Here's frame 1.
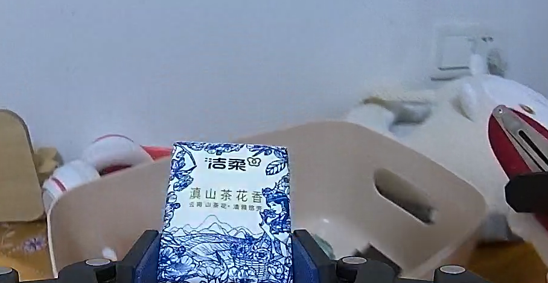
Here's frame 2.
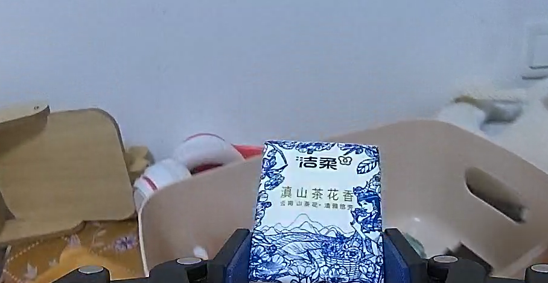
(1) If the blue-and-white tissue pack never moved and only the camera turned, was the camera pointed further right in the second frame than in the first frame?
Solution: No
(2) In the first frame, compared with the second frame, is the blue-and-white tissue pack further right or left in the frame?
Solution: Left
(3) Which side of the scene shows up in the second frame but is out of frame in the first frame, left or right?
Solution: Left
